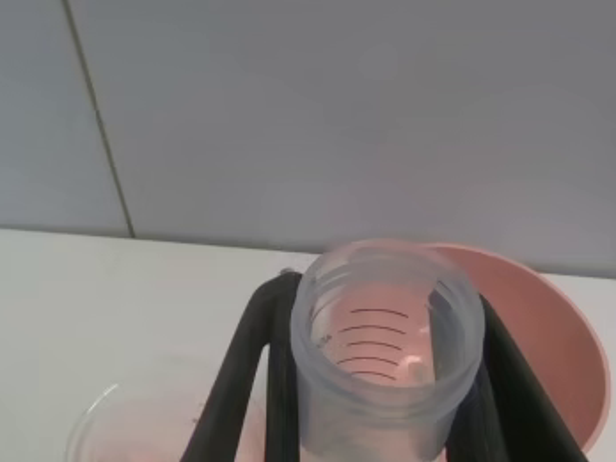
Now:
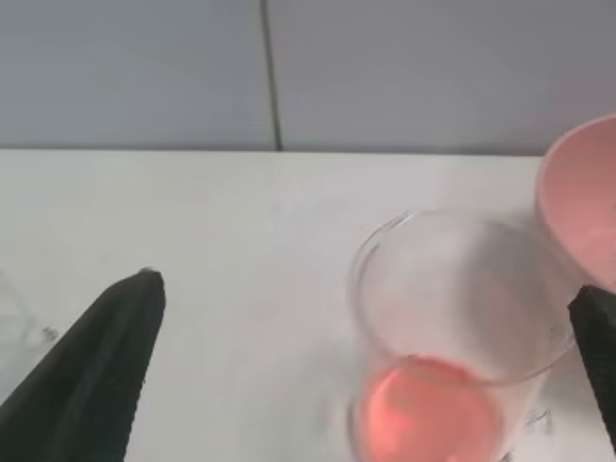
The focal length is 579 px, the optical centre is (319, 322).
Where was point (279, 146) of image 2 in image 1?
[131, 233]
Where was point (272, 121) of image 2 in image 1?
[120, 211]
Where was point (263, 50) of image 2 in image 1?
[101, 151]
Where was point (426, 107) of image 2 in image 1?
[264, 209]
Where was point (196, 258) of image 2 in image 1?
[23, 349]
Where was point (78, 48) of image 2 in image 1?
out of view
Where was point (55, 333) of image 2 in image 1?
out of view
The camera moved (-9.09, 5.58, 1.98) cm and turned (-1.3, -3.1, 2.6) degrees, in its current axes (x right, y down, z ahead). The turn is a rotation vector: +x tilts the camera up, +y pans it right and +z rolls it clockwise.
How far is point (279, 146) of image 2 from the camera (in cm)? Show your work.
In image 1: (131, 233)
Lens distortion: small
With the camera's turn undone = (131, 233) rotated by (1.3, 3.1, -2.6) degrees = (160, 229)
Shift in x = 160 − 279 = -119 px
Pixels from centre = 160 − 319 = -159 px
Depth = (focal length × move right − pixels from centre × move ahead) ÷ shift = (579 × (-9.09) − (-159) × 1.98) ÷ (-119) = (-5263.11 − (-314.82)) ÷ (-119) = -4948.29 ÷ (-119) = 41.6 cm
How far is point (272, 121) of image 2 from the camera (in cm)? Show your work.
In image 1: (120, 211)
Lens distortion: small
With the camera's turn undone = (120, 211) rotated by (1.3, 3.1, -2.6) degrees = (149, 208)
Shift in x = 149 − 272 = -123 px
Pixels from centre = 149 − 319 = -170 px
Depth = (focal length × move right − pixels from centre × move ahead) ÷ shift = (579 × (-9.09) − (-170) × 1.98) ÷ (-123) = (-5263.11 − (-336.6)) ÷ (-123) = -4926.51 ÷ (-123) = 40.1 cm
